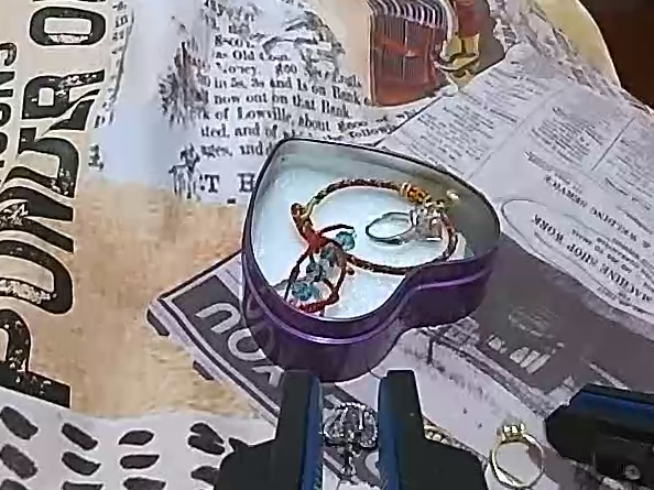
Tell me the x, y and z of the small silver trinket as seen from the camera, in millimetres, with x right, y forward, z up.
[0, 225, -69]
